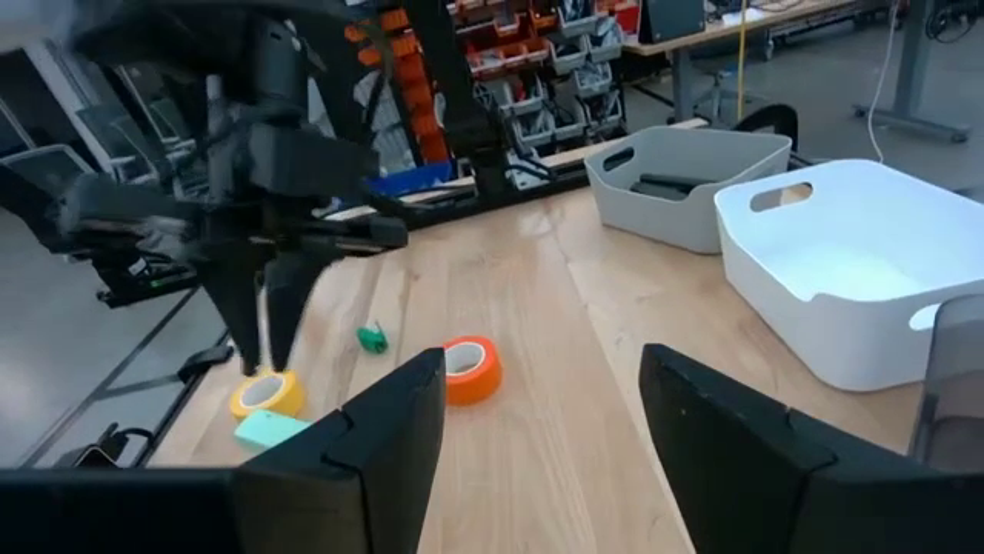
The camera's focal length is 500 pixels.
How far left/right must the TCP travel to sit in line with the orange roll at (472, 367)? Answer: left by 2.8 centimeters
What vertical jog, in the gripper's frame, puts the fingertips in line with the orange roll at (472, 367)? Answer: down by 16.6 centimeters
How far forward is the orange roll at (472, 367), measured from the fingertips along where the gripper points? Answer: 27.7 centimeters
